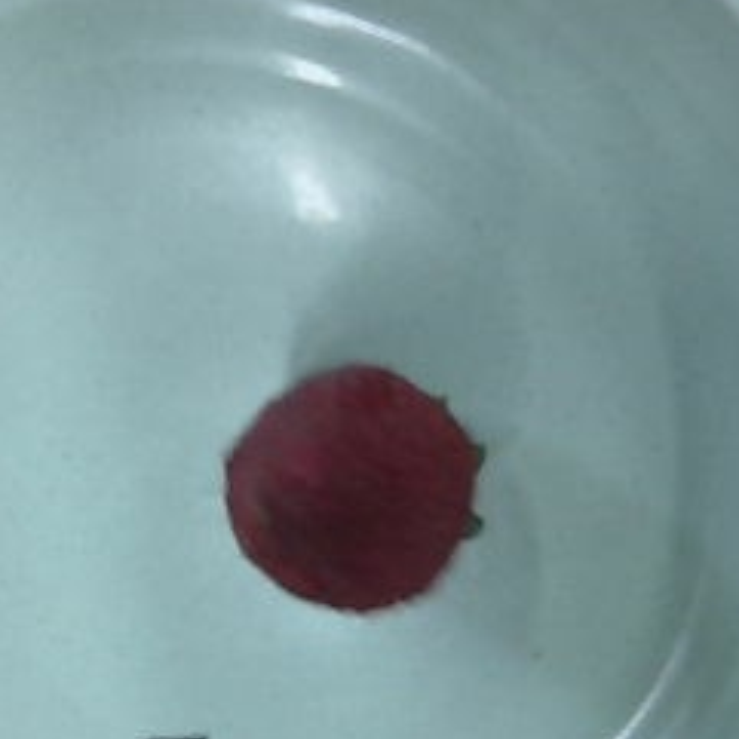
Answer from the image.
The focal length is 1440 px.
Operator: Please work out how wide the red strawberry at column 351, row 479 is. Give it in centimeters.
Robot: Around 3.1 cm.
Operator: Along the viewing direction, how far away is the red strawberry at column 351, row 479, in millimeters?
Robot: Around 181 mm.
